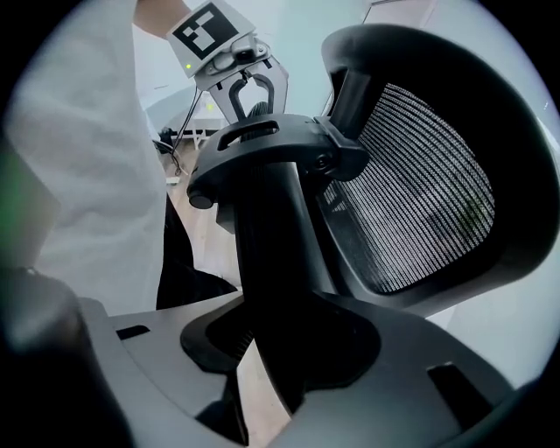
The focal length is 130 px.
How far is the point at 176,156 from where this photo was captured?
3.795 feet

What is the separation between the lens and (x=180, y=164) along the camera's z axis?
111.7 cm

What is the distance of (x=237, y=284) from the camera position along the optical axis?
2.561ft
